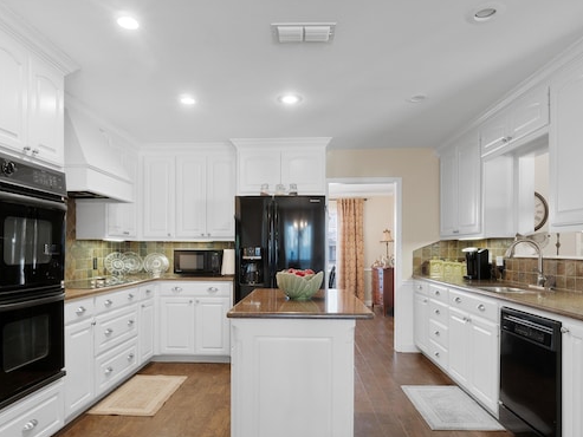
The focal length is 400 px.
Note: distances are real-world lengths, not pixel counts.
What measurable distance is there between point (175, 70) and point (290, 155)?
1.92m

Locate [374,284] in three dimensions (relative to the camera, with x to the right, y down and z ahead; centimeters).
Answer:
(170, 136, 806)

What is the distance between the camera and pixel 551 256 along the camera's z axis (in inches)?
126

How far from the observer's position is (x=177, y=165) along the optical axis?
4.68 metres

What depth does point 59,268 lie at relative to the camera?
2.45m

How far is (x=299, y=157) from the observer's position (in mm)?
4461

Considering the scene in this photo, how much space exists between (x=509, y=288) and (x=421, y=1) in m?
2.35

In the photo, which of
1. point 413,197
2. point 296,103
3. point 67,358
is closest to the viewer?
point 67,358

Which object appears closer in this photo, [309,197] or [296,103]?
[296,103]

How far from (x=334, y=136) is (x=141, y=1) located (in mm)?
2638

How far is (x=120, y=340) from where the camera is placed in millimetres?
3445

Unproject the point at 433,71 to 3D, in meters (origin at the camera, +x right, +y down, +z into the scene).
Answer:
(0.97, -1.00, 2.77)

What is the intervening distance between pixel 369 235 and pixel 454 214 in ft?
14.2

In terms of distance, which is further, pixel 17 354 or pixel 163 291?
pixel 163 291

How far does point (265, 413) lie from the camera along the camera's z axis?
1947mm

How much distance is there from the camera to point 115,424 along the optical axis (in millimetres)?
2742

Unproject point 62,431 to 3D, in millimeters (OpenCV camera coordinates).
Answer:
(-1573, 1465, 2619)

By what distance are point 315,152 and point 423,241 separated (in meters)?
1.76

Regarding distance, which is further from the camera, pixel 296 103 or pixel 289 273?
pixel 296 103

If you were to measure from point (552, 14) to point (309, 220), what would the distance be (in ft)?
8.65

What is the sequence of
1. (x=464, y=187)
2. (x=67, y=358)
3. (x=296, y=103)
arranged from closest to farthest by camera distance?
(x=67, y=358) → (x=296, y=103) → (x=464, y=187)

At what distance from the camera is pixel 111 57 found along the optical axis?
256 cm

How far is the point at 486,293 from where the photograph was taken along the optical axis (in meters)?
2.91
